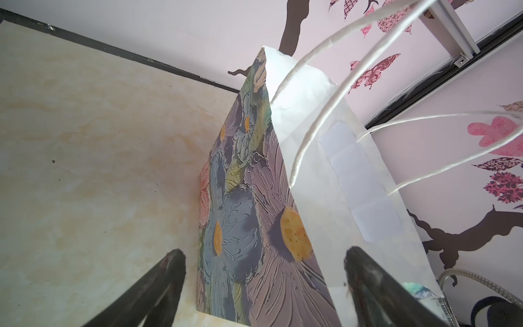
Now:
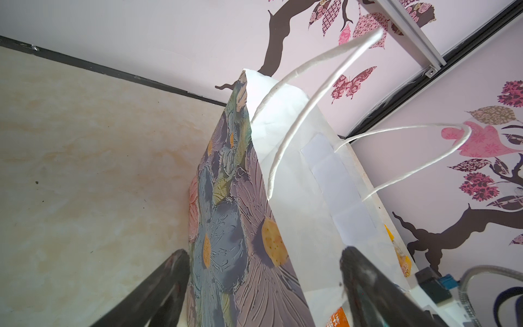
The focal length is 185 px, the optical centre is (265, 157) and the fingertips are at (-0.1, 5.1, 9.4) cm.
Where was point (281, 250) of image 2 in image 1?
[304, 244]
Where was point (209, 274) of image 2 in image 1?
[219, 262]
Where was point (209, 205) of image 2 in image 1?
[221, 191]
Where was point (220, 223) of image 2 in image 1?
[233, 211]
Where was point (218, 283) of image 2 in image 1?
[229, 272]
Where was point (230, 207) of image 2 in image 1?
[244, 194]
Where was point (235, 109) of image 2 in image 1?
[252, 90]
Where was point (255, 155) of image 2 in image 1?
[275, 138]
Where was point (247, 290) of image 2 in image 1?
[261, 282]
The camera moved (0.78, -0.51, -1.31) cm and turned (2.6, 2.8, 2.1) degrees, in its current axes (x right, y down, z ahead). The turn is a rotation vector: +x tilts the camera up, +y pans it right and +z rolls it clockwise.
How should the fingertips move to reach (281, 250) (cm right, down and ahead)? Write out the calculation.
In image 1: (304, 244)
Lens distortion: small
With the camera's turn undone = (304, 244) rotated by (-2.6, -2.8, -2.1) degrees = (299, 252)
Shift in x = 299 - 281 = 18 px
Pixels from centre = 299 - 265 = 34 px
Depth = (focal length * move right - pixels from centre * move ahead) / shift = (185 * 0.78 - 34 * (-1.31)) / 18 = (144.3 - (-44.54)) / 18 = 188.84 / 18 = 10.5 cm
Right of the camera: about 0.9 cm
Down from the camera: about 4.9 cm
Offset = (right, down, depth) - fingertips = (0.9, 4.9, 10.5) - (-0.1, 5.1, 9.4) = (1.0, -0.2, 1.1) cm
Between the fingers? maybe
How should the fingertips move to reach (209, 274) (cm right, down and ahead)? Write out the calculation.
In image 1: (219, 262)
Lens distortion: small
With the camera's turn undone = (219, 262) rotated by (-2.6, -2.8, -2.1) degrees = (212, 277)
Shift in x = 212 - 209 = 3 px, too small to triangulate
Depth by eye: about 21.0 cm
Right of the camera: about -6.4 cm
Down from the camera: about 12.4 cm
Offset = (right, down, depth) - fingertips = (-6.4, 12.4, 21.0) - (-0.1, 5.1, 9.4) = (-6.3, 7.3, 11.6) cm
Between the fingers? no
